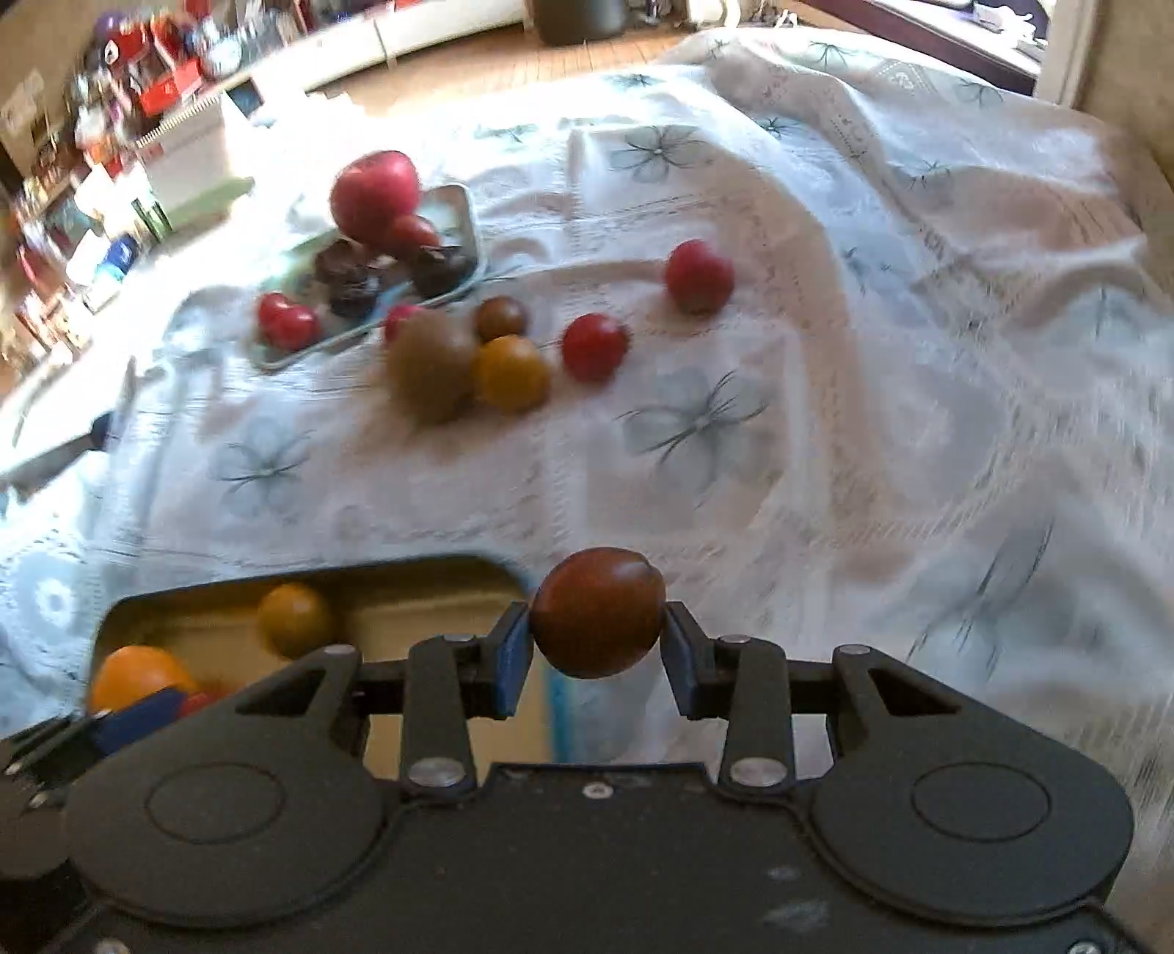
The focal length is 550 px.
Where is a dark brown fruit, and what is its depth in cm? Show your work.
Pixel: (596, 610)
Edges: (587, 678), (606, 547)
Span in the image = sqrt((606 - 587)**2 + (678 - 547)**2) = 132 px
Physical span ~ 3.1 cm
Distance from the camera = focal length * physical span / span in the image = 550 * 3.1 / 132 = 12.9 cm
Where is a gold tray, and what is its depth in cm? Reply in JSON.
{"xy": [389, 607], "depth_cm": 23.7}
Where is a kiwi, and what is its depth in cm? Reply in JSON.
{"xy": [434, 352], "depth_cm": 26.4}
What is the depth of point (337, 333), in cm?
34.0
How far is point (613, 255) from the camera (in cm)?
32.0
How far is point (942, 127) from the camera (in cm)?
34.9
